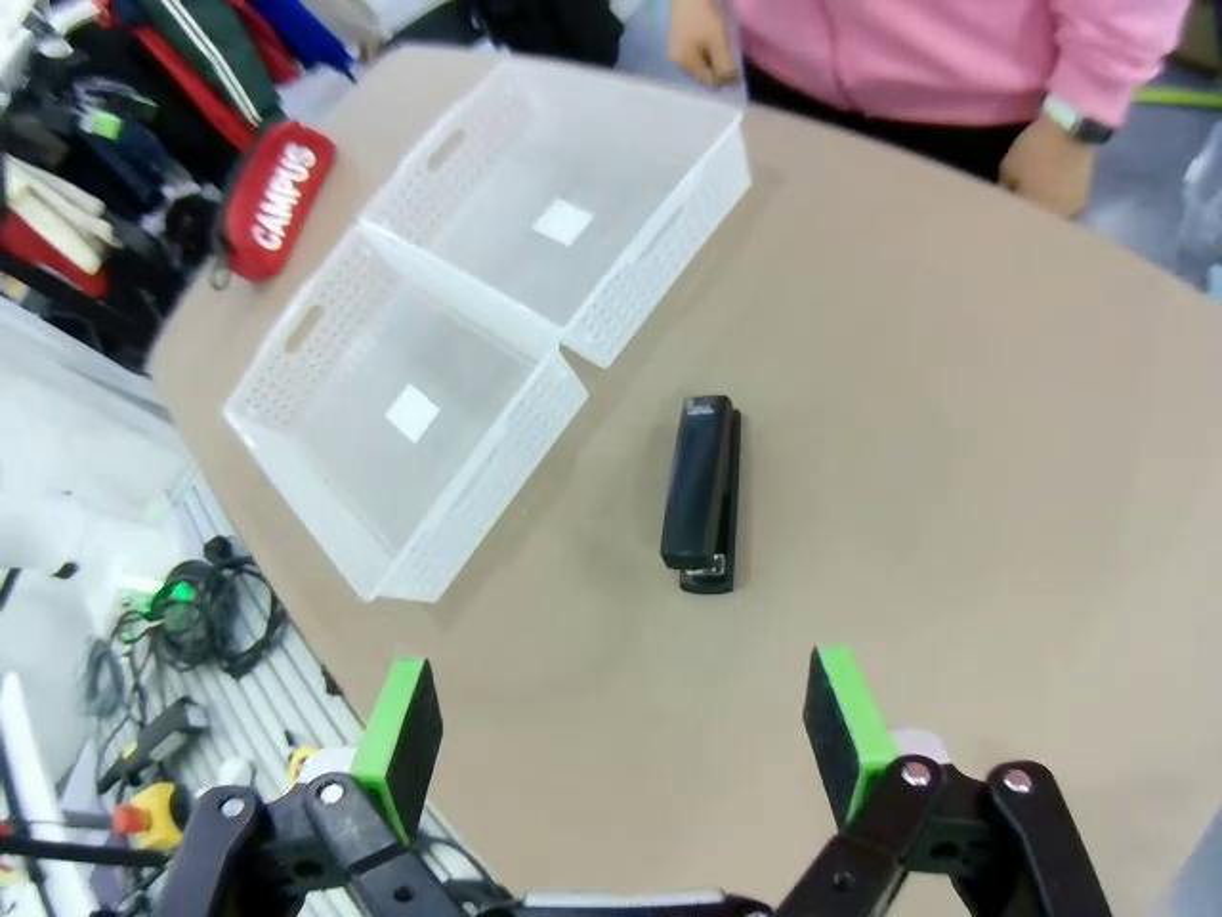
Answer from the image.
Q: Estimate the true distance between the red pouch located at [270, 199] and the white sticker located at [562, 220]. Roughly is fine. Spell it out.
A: Forty-two centimetres.
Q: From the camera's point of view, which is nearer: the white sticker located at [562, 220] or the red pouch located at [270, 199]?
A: The white sticker.
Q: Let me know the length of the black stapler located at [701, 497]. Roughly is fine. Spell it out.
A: Twelve centimetres.
